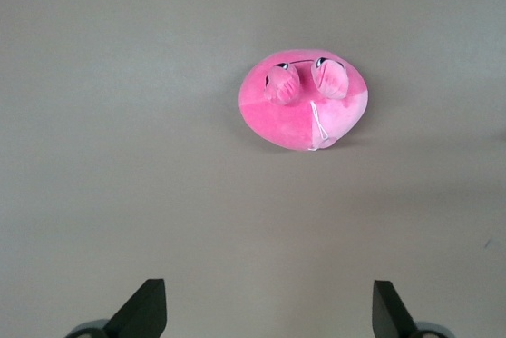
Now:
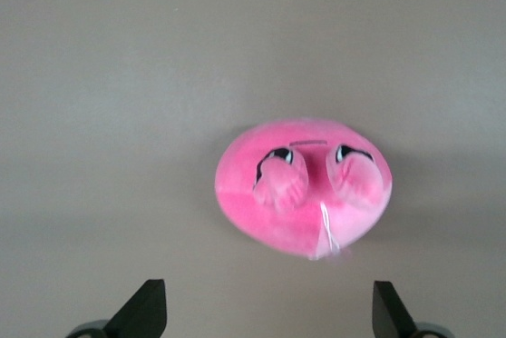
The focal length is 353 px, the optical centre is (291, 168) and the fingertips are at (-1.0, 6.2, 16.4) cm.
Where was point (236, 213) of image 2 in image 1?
[254, 120]
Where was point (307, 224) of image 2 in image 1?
[303, 118]
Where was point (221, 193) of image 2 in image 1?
[243, 106]
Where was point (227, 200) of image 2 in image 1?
[247, 111]
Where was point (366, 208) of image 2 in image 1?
[339, 97]
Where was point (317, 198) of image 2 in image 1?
[308, 98]
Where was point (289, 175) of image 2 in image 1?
[285, 75]
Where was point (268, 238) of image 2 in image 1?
[278, 136]
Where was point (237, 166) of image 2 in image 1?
[253, 84]
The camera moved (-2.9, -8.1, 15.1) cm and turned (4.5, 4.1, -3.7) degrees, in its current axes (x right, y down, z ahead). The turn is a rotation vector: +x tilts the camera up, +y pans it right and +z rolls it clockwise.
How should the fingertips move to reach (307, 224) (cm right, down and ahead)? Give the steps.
Same point in image 1: (303, 118)
Lens distortion: small
Corrected for the turn = (303, 118) rotated by (-4.5, -4.1, 3.7) degrees = (280, 146)
Disparity in y = 146 − 224 = -78 px
Pixels from centre = 146 − 168 = -22 px
Depth = (focal length × move down − pixels from centre × move ahead) / disparity = (353 × (-8.1) − (-22) × 15.1) / (-78) = (-2859.3 − (-332.2)) / (-78) = -2527.1 / (-78) = 32.4 cm
Right of the camera = (x − centre x) × depth / focal length = (307 − 291) × 32.4 / 353 = 1.5 cm
Down from the camera = (y − centre y) × depth / focal length = (224 − 168) × 32.4 / 353 = 5.1 cm
From the fingertips = (right, down, depth) − fingertips = (1.5, 5.1, 32.4) − (-1.0, 6.2, 16.4) = (2.5, -1.1, 16.0) cm
Is that point where the fingertips would close? no
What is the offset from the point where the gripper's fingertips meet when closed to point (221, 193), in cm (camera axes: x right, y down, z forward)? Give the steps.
Same point in image 1: (243, 106)
Lens distortion: small
Corrected for the turn = (243, 106) rotated by (-4.5, -4.1, 3.7) degrees = (221, 130)
Disparity in y = 130 − 193 = -63 px
Pixels from centre = 130 − 168 = -38 px
Depth = (focal length × move down − pixels from centre × move ahead) / disparity = (353 × (-8.1) − (-38) × 15.1) / (-63) = (-2859.3 − (-573.8)) / (-63) = -2285.5 / (-63) = 36.3 cm
Right of the camera = (x − centre x) × depth / focal length = (221 − 291) × 36.3 / 353 = -7.2 cm
Down from the camera = (y − centre y) × depth / focal length = (193 − 168) × 36.3 / 353 = 2.6 cm
From the fingertips = (right, down, depth) − fingertips = (-7.2, 2.6, 36.3) − (-1.0, 6.2, 16.4) = (-6.2, -3.6, 19.9) cm
Is that point where the fingertips would close? no
